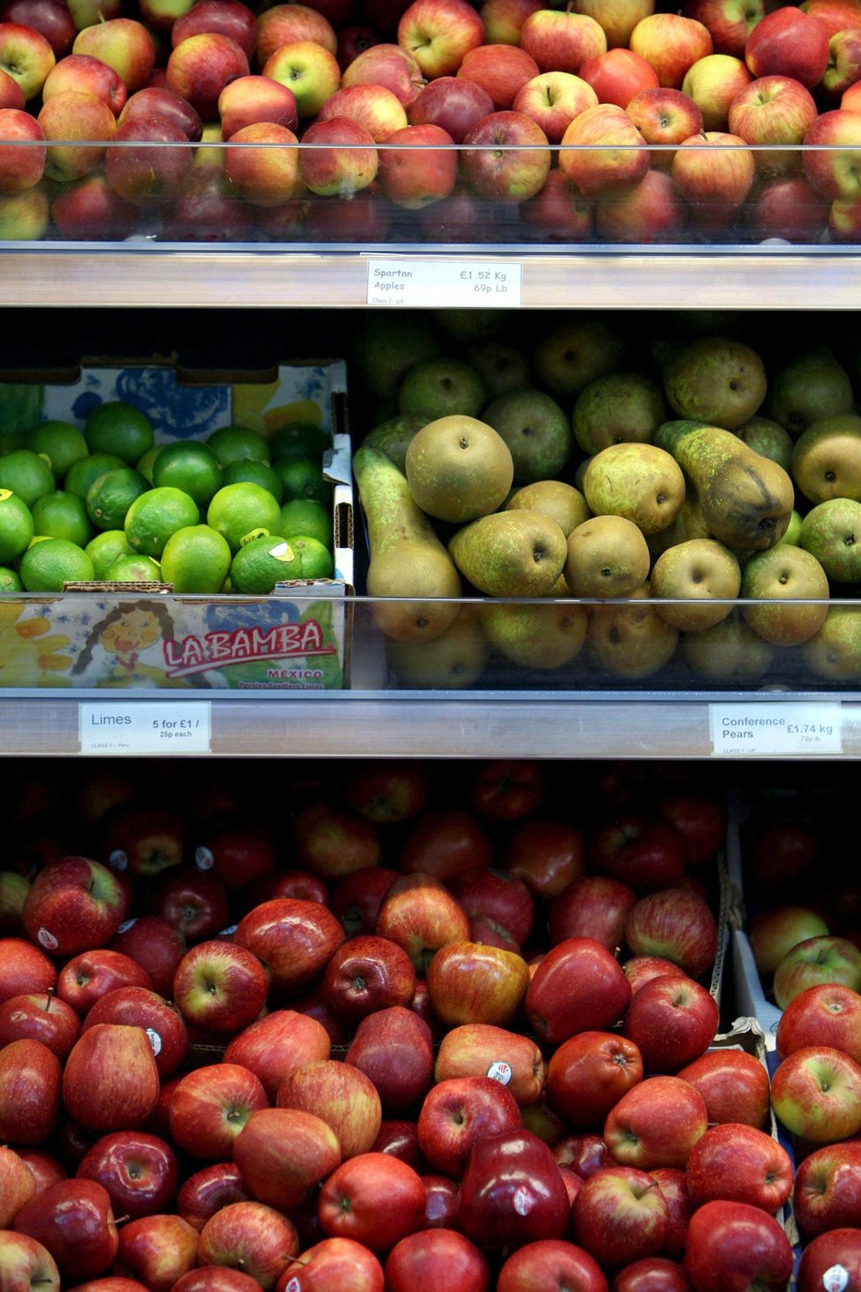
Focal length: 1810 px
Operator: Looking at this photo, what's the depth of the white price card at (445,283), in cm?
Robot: Roughly 125.4 centimeters.
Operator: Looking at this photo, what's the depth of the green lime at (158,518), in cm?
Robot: Roughly 135.2 centimeters.
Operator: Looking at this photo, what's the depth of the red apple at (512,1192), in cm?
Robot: Roughly 112.2 centimeters.
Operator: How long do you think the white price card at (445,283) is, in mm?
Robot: Around 106 millimeters long.
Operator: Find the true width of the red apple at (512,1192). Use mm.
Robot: My estimate is 70 millimeters.
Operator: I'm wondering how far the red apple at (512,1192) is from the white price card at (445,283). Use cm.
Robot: I get 60.4 centimeters.
